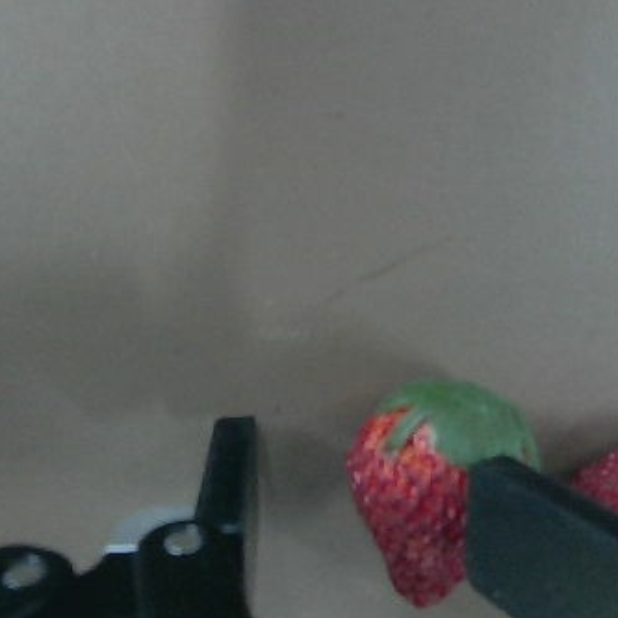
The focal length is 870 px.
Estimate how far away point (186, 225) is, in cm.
13.8
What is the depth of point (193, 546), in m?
0.107
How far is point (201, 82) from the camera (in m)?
0.130
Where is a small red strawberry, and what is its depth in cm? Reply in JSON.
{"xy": [433, 429], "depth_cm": 14.5}
